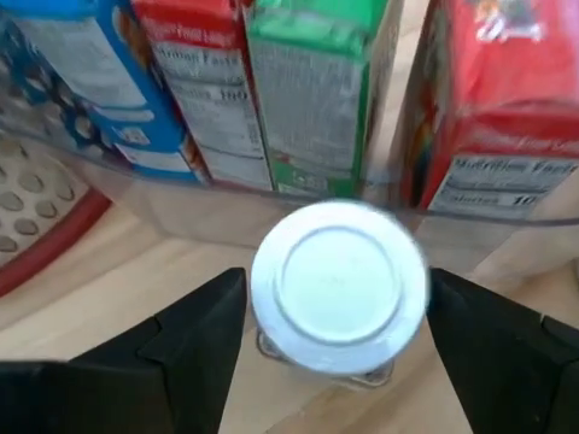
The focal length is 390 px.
[request] How far away does the point at (354,381) sit from the point where this was shot? Use mm.
[reply] About 186 millimeters.
[request] Depth to the point at (233,281), please. Use mm.
[reply] The depth is 96 millimeters.
[request] closer one? the point at (331,262) / the point at (74,118)
[reply] The point at (331,262), I think.
[request] Q: distance between the point at (486,134) and the point at (331,262)? Use mm.
[reply] Around 54 millimeters.
[request] What's the depth of the point at (486,134) in this frame? Use mm.
[reply] Roughly 102 millimeters from the viewpoint.
